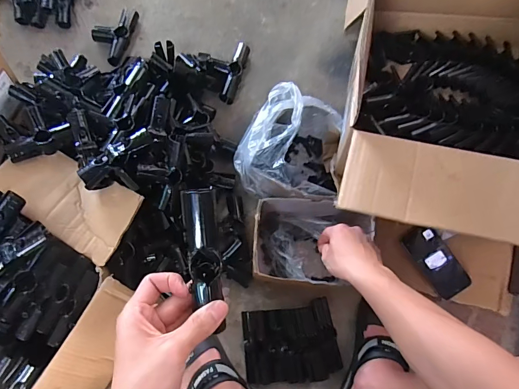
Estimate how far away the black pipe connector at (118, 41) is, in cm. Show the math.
Edges: (93, 41), (137, 12)
Physical span across the view ≈ 12.0 cm
Apparent span = √((137 − 93)² + (41 − 12)²) = 53 px
Focal length ≈ 360 px
Depth = focal length × physical span / apparent span = 360 × 12.0 / 53 = 81.5 cm
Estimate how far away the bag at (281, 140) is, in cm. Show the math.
Edges: (288, 81), (288, 197)
Physical span across the view ≈ 22.6 cm
Apparent span = 197 − 81 = 116 px
Depth = focal length × physical span / apparent span = 360 × 22.6 / 116 = 70.1 cm
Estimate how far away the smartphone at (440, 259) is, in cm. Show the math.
Edges: (411, 228), (459, 293)
Physical span across the view ≈ 15.7 cm
Apparent span = √((459 − 411)² + (293 − 228)²) = 81 px
Depth = focal length × physical span / apparent span = 360 × 15.7 / 81 = 69.8 cm
